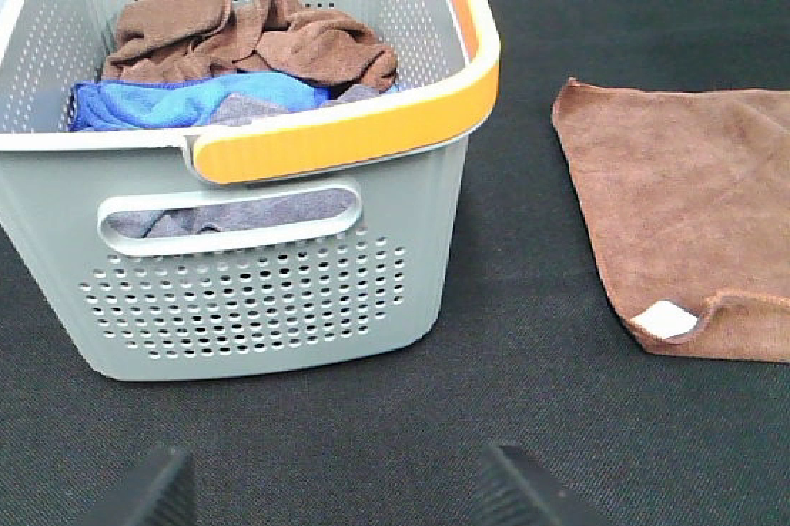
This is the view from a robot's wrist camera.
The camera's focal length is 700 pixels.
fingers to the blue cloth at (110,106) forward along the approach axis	15.8 in
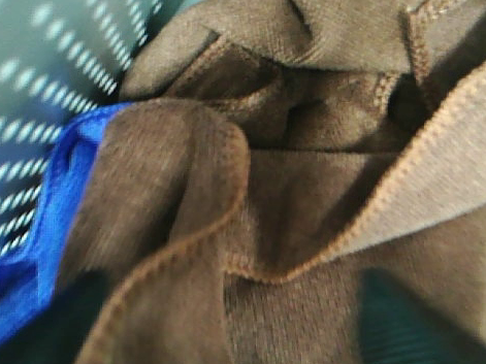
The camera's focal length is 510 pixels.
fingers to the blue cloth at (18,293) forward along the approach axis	0.8 in
